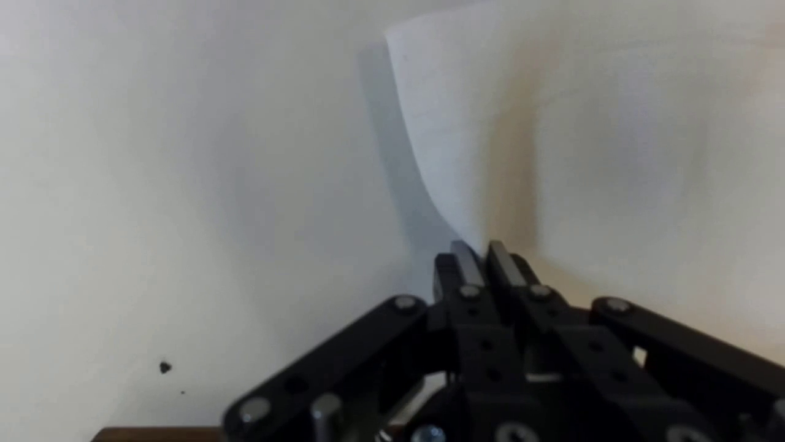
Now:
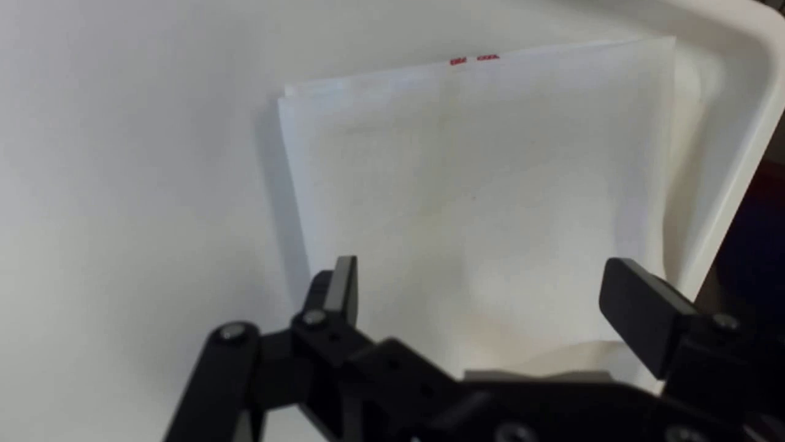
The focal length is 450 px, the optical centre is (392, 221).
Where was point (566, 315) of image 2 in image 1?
out of view
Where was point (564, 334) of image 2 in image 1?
out of view
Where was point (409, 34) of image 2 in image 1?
out of view
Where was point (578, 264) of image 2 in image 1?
out of view
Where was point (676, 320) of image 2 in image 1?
on the gripper
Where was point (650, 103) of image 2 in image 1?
out of view
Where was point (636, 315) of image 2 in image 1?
on the gripper
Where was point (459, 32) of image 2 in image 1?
out of view
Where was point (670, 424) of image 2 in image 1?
on the gripper
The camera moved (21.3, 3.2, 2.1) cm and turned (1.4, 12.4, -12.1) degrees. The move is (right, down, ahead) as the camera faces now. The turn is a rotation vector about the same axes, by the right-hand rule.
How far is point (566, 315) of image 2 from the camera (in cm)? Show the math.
In image 1: out of view, so can't triangulate
Depth ≈ 24.2 cm
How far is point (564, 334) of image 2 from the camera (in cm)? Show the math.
In image 1: out of view, so can't triangulate
Depth ≈ 24.6 cm
